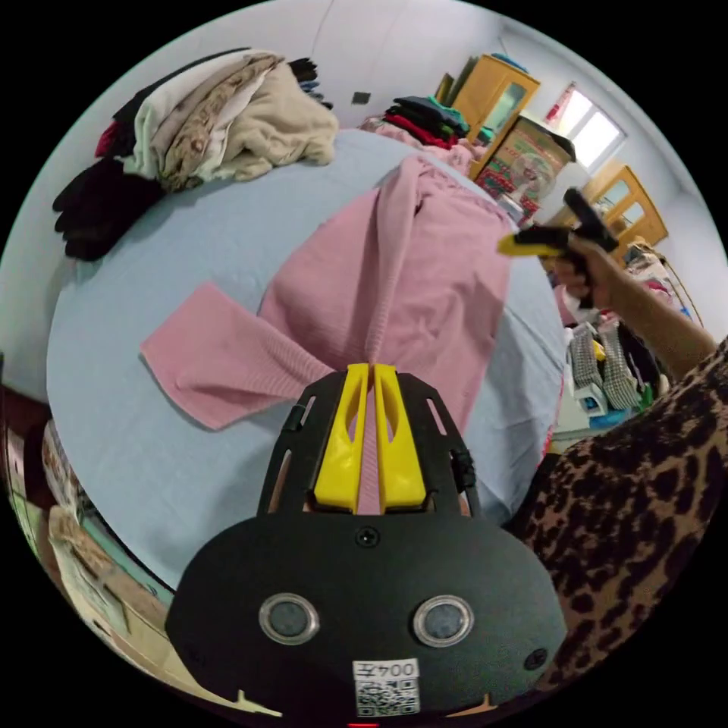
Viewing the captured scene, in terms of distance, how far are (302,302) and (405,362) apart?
0.145m

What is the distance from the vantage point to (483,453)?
25.8 centimetres

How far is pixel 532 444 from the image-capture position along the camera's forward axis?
0.286 metres

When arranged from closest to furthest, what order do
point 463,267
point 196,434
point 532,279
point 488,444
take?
1. point 196,434
2. point 488,444
3. point 463,267
4. point 532,279

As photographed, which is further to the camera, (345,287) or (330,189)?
(330,189)

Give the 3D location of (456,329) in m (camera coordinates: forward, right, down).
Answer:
(0.289, 0.132, -0.059)

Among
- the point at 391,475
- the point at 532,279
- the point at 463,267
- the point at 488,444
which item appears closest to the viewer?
the point at 391,475

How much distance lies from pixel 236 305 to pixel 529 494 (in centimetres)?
52.4

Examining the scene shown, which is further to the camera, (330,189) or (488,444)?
(330,189)

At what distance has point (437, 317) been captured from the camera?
289 millimetres

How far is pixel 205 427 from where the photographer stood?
190mm

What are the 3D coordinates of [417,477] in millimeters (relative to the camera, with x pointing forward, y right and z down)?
(66, 18, 36)

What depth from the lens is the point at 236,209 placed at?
0.282 meters

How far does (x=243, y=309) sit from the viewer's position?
0.231 m

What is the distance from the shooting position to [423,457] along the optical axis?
0.237 feet

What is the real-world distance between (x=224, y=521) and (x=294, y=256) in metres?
0.345

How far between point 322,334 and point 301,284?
0.245 feet

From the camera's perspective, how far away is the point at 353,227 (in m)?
0.304

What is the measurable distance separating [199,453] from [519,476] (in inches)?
17.40

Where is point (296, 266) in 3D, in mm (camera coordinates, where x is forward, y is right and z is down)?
(262, -93, -141)

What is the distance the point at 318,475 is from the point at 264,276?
0.916ft

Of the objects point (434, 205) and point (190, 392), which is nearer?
point (190, 392)

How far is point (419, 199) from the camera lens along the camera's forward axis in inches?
14.49
